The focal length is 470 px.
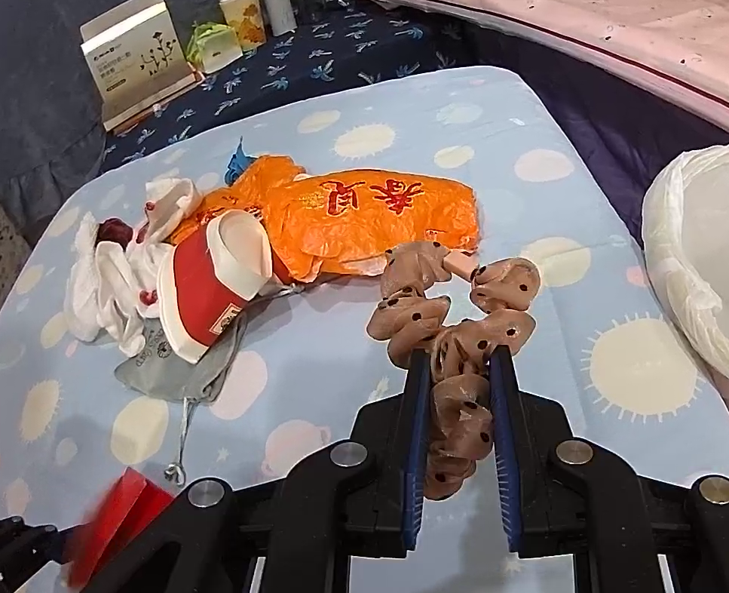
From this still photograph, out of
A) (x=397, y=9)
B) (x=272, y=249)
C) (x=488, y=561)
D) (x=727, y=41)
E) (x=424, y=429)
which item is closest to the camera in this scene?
(x=424, y=429)

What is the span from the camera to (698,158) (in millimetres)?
273

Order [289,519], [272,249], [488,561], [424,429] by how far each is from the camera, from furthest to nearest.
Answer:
[272,249]
[488,561]
[424,429]
[289,519]

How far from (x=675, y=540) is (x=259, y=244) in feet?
0.894

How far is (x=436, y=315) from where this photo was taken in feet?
0.423

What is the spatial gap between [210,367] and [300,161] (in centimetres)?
23.7

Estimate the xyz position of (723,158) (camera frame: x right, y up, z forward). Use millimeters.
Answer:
(275, 104, 272)

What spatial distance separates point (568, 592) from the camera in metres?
0.158

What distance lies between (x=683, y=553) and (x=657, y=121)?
670mm

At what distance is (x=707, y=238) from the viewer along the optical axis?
32.2 centimetres

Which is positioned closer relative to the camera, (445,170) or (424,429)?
(424,429)

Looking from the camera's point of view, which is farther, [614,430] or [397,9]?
[397,9]

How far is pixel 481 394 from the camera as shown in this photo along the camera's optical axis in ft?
0.373

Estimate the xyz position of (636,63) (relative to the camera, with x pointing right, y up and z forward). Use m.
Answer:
(0.275, 0.242, 0.381)

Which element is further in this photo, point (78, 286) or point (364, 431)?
point (78, 286)

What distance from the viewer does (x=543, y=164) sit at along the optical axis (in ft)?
1.130

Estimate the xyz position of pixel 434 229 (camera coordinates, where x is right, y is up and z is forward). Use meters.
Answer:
(0.044, 0.042, 0.292)

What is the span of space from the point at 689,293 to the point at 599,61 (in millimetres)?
349

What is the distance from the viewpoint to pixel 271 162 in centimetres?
41.2

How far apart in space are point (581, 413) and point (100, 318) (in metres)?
0.323

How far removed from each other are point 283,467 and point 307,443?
20mm

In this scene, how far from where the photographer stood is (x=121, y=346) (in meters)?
0.313

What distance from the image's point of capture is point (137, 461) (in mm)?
267
